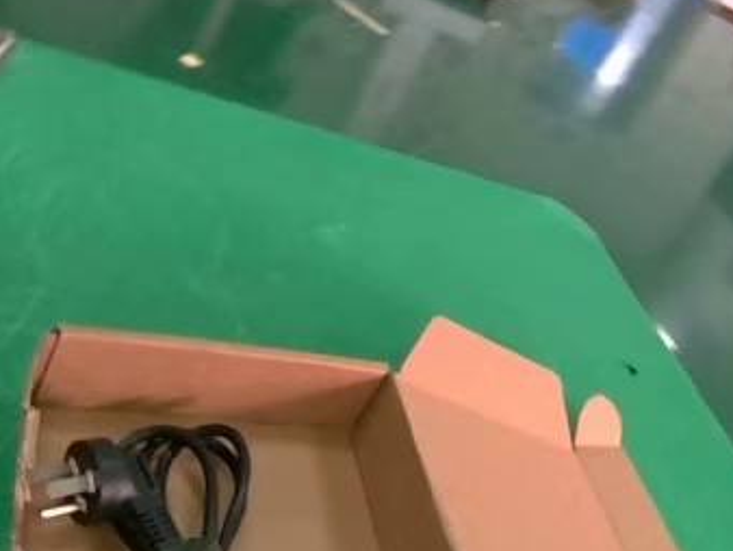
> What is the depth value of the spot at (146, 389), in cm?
45.0 centimeters
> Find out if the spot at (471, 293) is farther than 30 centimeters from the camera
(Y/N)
Y
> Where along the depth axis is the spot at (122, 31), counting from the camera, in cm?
277.7 centimeters
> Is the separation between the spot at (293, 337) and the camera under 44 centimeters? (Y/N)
N
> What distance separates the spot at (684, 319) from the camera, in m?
2.652 meters
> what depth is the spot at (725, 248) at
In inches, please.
129.9 inches
